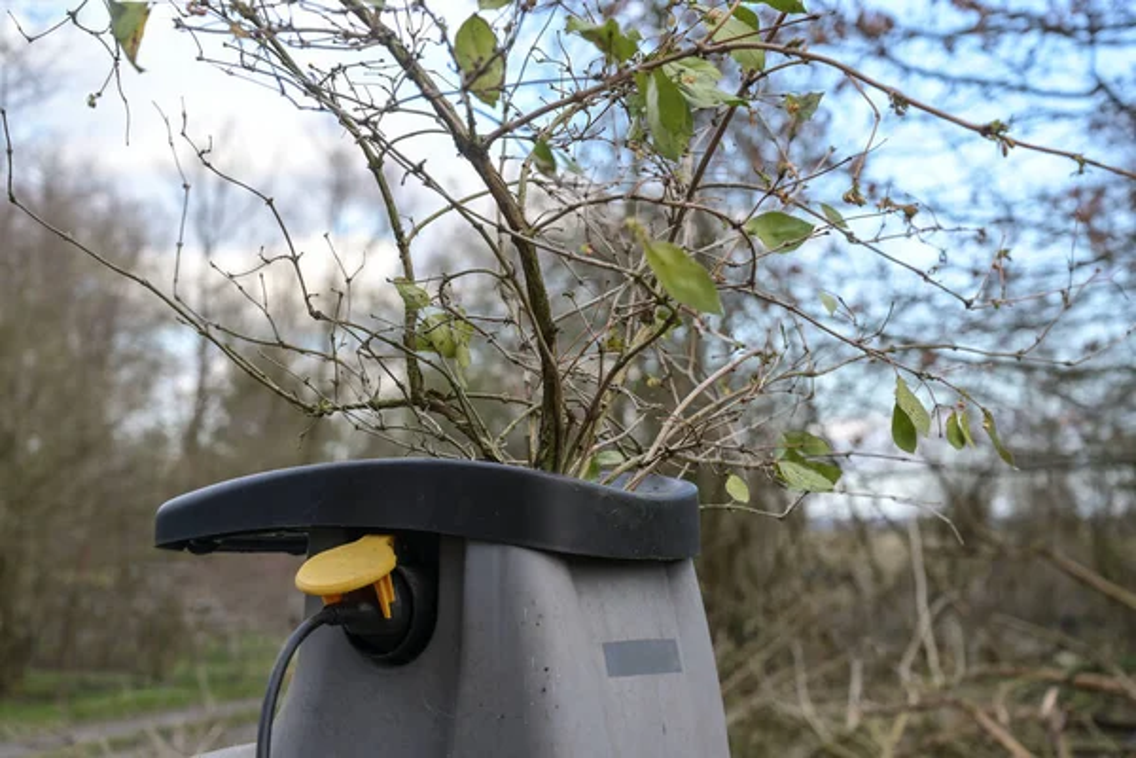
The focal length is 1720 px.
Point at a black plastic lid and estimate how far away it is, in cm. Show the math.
Position in the image: (434, 508)
Opposite edges: (161, 508), (695, 512)
Span in pixels = √((695 - 161)² + (512 - 508)²) = 534 px
True span ≈ 32.7 cm
Depth = focal length · true span / span in pixels = 1720 · 32.7 / 534 = 105.3 cm
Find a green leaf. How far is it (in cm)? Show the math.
Position in the image: (479, 59)
Opposite edges: (470, 18), (491, 105)
Span in pixels = √((491 - 470)² + (105 - 18)²) = 89 px
True span ≈ 5.2 cm
Depth = focal length · true span / span in pixels = 1720 · 5.2 / 89 = 100.5 cm
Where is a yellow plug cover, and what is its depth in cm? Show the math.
Position in the image: (351, 571)
Opposite edges: (296, 580), (396, 563)
Span in pixels = √((396 - 296)² + (580 - 563)²) = 101 px
True span ≈ 6.0 cm
Depth = focal length · true span / span in pixels = 1720 · 6.0 / 101 = 102.2 cm
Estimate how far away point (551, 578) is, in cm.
101.1
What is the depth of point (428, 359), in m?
1.184
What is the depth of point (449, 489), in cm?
102.1
